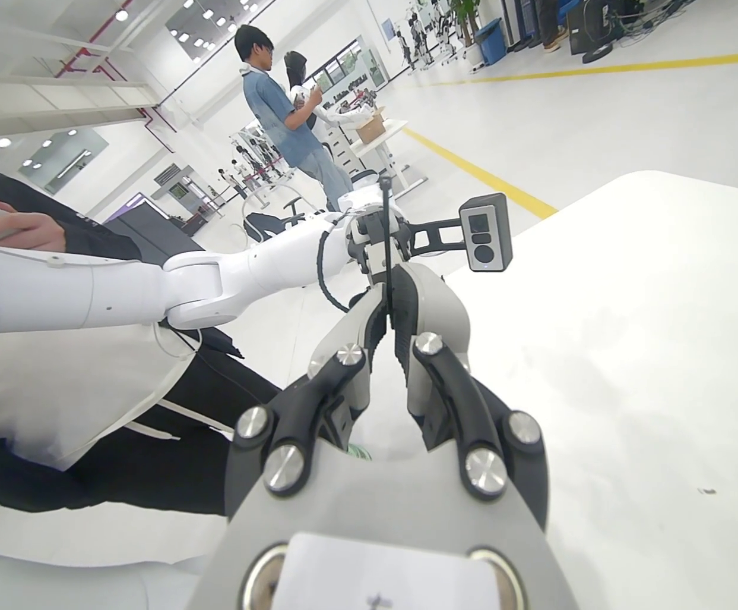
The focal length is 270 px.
What's farther from the viewpoint: the bare tabletop seen at column 607, row 320 or pixel column 559, row 42?
=> Pixel column 559, row 42
How far off is pixel column 447, row 137 from whoever took this picture (meters)?
=> 3.11 meters
Quick one: depth of pixel column 363, row 476 (meters)?
=> 0.06 meters
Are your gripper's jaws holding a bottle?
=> No, there is no bottle in the gripper's jaws.
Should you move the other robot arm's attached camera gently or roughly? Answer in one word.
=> Gently
From the camera, how far is pixel column 130, row 512 (meters)?
=> 1.94 meters
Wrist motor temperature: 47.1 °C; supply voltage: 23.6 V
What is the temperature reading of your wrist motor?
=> The wrist motor temperature reads 47.1 °C.
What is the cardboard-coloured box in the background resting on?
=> The box is resting on a white table.
